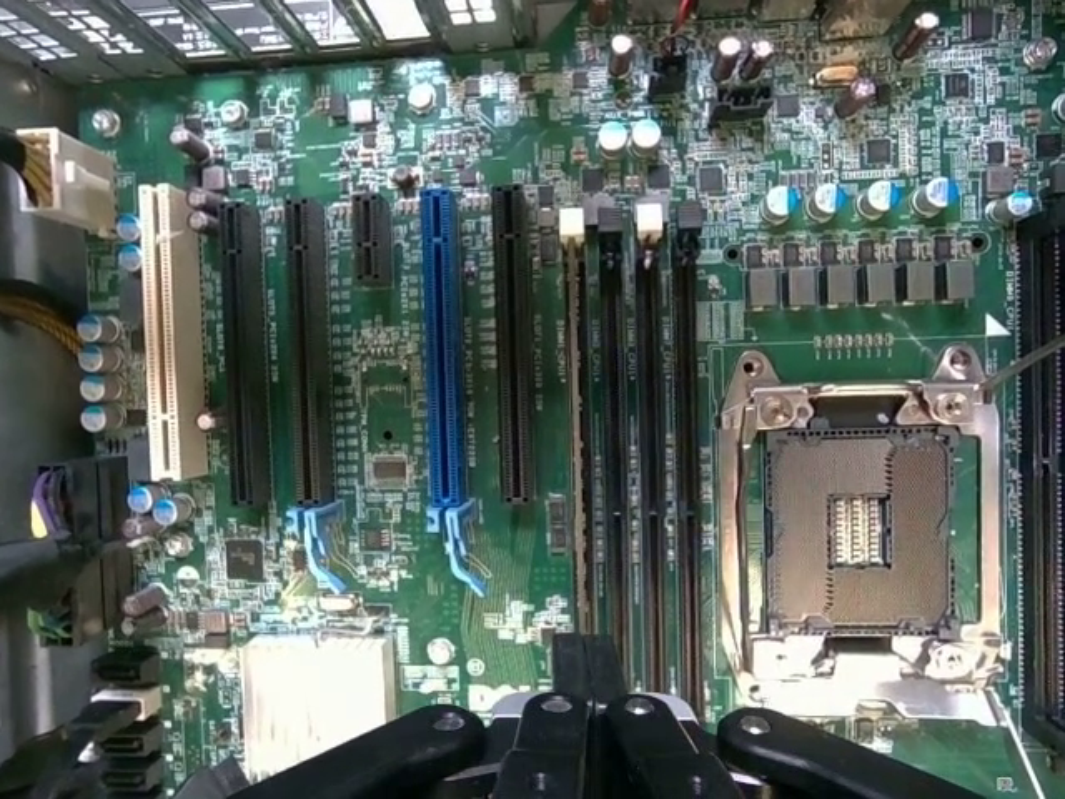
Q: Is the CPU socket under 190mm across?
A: yes
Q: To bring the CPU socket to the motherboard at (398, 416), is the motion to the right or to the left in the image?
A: left
